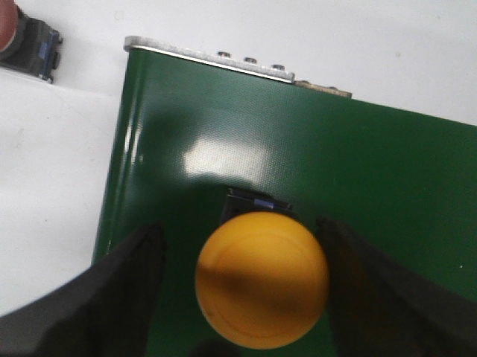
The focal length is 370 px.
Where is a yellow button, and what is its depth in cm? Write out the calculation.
Position in the image: (262, 269)
Edge pixels: (195, 280), (328, 280)
Size in the image = 328 - 195 = 133 px
Actual size ≈ 3.9 cm
Depth = focal length × actual size / size in the image = 370 × 3.9 / 133 = 10.8 cm
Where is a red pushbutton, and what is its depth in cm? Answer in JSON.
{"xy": [9, 14], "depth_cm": 15.4}
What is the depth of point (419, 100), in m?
0.278
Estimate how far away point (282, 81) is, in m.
0.184
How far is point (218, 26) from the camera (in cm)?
24.6
